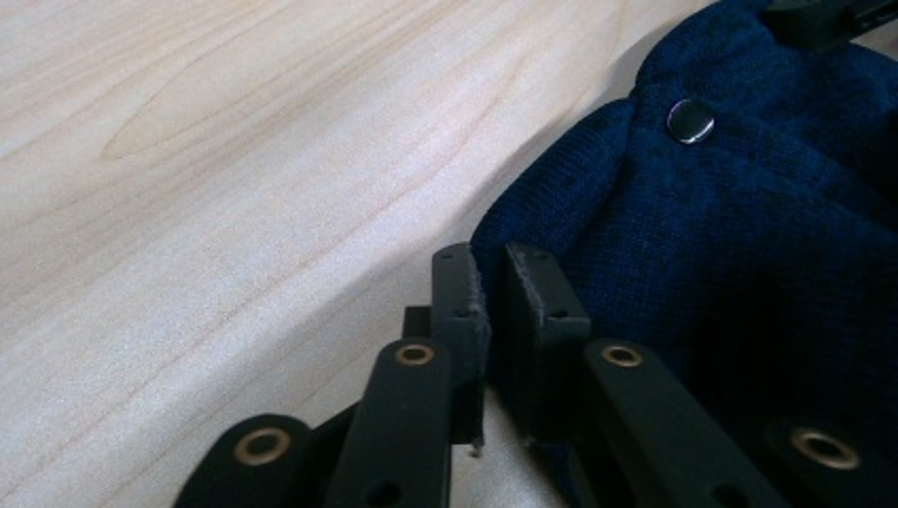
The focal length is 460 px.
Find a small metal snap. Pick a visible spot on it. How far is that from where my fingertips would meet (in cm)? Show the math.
Where the fingertips would meet: at (488, 284), depth ≈ 11.4 cm
Small metal snap: at (691, 121), depth ≈ 10.4 cm
Ahead = object depth − fingertip depth = 10.4 − 11.4 = -1.0 cm
Right of the fingertips ≈ 4.5 cm
Down from the fingertips ≈ -3.8 cm
Straight-line distance = √(ahead² + right² + down²) = √((-1.0)² + 4.5² + (-3.8)²) = 6.0 cm
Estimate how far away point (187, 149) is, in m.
0.116
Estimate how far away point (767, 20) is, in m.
0.132
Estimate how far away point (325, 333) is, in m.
0.108
